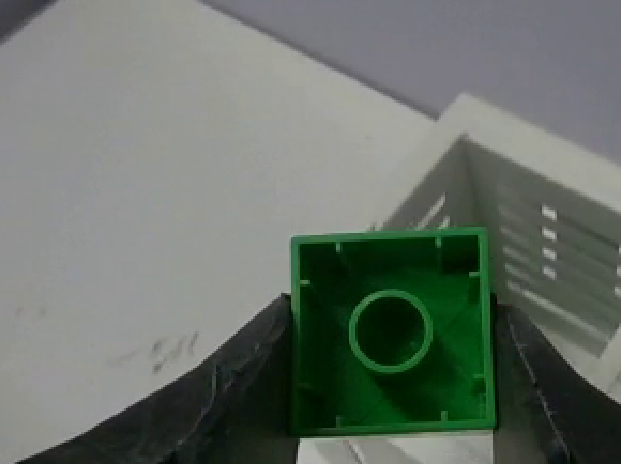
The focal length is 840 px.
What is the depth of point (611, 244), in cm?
25.7
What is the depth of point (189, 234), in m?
0.420
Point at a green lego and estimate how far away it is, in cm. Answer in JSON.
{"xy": [392, 306], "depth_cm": 13.7}
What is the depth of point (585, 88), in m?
0.355
